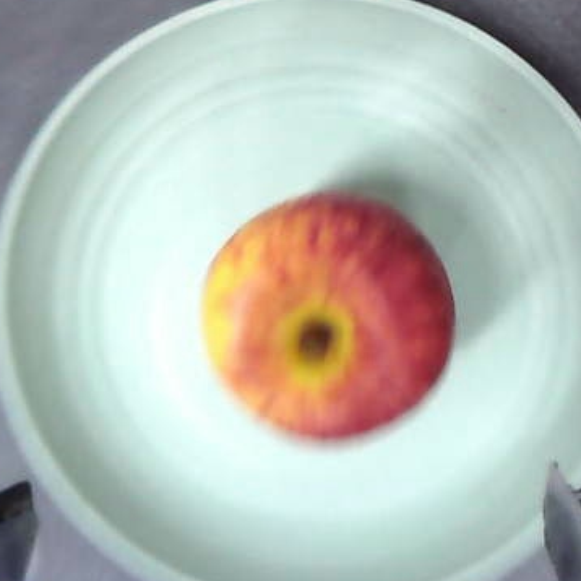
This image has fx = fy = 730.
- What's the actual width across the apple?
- 6.4 cm
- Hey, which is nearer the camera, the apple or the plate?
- the apple
